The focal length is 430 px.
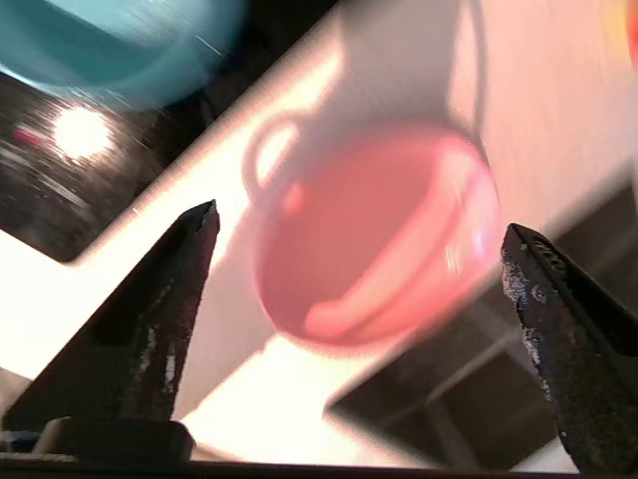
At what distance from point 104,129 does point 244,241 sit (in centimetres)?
11.6

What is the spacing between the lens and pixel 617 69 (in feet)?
1.154

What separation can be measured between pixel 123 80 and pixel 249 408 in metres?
0.304

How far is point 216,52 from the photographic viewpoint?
24.6 centimetres

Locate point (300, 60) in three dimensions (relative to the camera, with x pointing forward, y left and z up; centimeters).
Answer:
(26.4, 1.1, 10.8)

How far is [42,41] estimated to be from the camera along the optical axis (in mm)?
209

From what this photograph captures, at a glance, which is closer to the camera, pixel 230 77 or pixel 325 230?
pixel 230 77

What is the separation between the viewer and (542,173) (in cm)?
38.1

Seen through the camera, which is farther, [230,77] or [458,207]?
[458,207]

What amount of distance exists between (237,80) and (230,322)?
18.6 centimetres

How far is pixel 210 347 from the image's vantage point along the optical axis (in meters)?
0.354

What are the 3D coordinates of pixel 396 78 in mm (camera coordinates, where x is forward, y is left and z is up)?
(289, -52, 107)

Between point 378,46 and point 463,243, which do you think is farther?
point 463,243

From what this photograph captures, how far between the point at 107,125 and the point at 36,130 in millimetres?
37

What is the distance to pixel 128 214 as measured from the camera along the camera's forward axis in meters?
0.277

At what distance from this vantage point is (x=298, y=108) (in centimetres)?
27.8

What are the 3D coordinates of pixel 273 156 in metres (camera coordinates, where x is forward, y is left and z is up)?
(0.289, 0.030, 0.055)

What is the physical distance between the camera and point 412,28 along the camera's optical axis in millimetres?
276

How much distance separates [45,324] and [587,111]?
0.455 metres

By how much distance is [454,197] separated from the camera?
0.357 meters

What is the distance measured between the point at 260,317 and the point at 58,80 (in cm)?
21.7
